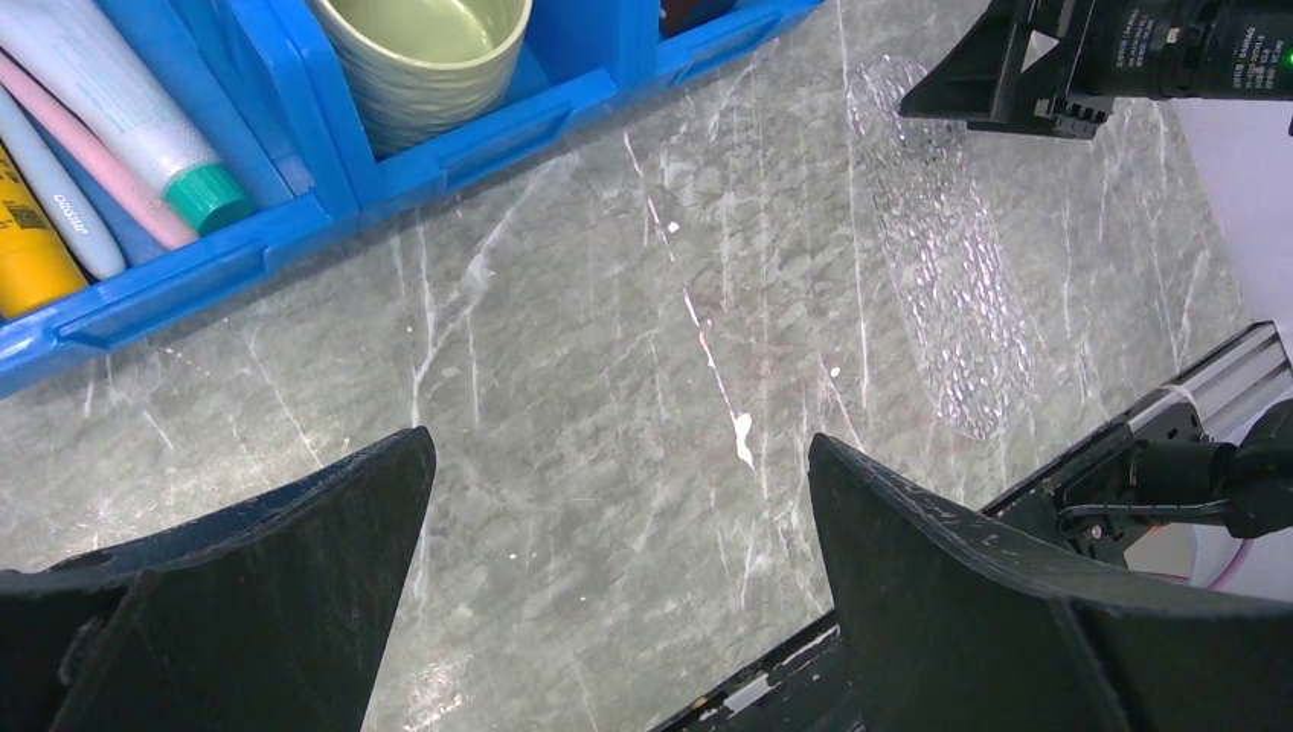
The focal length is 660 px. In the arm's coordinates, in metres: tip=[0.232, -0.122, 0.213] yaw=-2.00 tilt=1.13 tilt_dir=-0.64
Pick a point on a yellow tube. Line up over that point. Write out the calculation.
Yellow tube: at (41, 278)
Where the gripper would land: (471, 476)
Gap right in the picture ≈ -0.170 m
Gap up in the picture ≈ 0.068 m
Picture right, in the arm's axes = (cos(yaw), sin(yaw)) = (cos(-2.00), sin(-2.00)) = (-0.416, -0.909)
Picture up, in the arm's axes = (-sin(yaw), cos(yaw)) = (0.909, -0.416)
Move = gap right · picture right + gap up · picture up = -0.170 · (-0.416, -0.909) + 0.068 · (0.909, -0.416) = (0.133, 0.126) m
New position = tip + move = (0.232, -0.122) + (0.133, 0.126) = (0.365, 0.004) m
Length of the move = √(0.133² + 0.126²) = 0.183 m
Lined up already (within 0.02 m)? 0.183 ≥ 0.02, so no
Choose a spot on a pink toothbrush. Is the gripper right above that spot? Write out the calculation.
Pink toothbrush: at (150, 212)
Where the gripper would land: (471, 476)
Gap right in the picture ≈ -0.144 m
Gap up in the picture ≈ 0.106 m
Picture right, in the arm's axes = (cos(yaw), sin(yaw)) = (cos(-2.00), sin(-2.00)) = (-0.416, -0.909)
Picture up, in the arm's axes = (-sin(yaw), cos(yaw)) = (0.909, -0.416)
Move = gap right · picture right + gap up · picture up = -0.144 · (-0.416, -0.909) + 0.106 · (0.909, -0.416) = (0.156, 0.087) m
New position = tip + move = (0.232, -0.122) + (0.156, 0.087) = (0.388, -0.035) m
Length of the move = √(0.156² + 0.087²) = 0.179 m
Lined up (within 0.02 m)? 0.179 ≥ 0.02, so no
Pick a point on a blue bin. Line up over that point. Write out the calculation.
Blue bin: at (263, 38)
Where the gripper would land: (471, 476)
Gap right in the picture ≈ -0.095 m
Gap up in the picture ≈ 0.136 m
Picture right, in the arm's axes = (cos(yaw), sin(yaw)) = (cos(-2.00), sin(-2.00)) = (-0.416, -0.909)
Picture up, in the arm's axes = (-sin(yaw), cos(yaw)) = (0.909, -0.416)
Move = gap right · picture right + gap up · picture up = -0.095 · (-0.416, -0.909) + 0.136 · (0.909, -0.416) = (0.163, 0.030) m
New position = tip + move = (0.232, -0.122) + (0.163, 0.030) = (0.395, -0.092) m
Length of the move = √(0.163² + 0.030²) = 0.166 m
Lined up already (within 0.02 m)? 0.166 ≥ 0.02, so no
